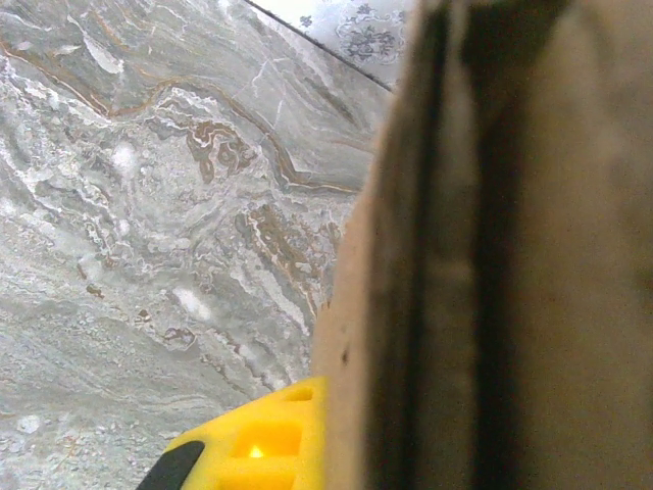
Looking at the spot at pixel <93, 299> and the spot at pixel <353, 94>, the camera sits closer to the spot at pixel <93, 299>.
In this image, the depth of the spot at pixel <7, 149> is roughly 24 cm.
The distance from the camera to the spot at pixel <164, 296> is 28 cm.
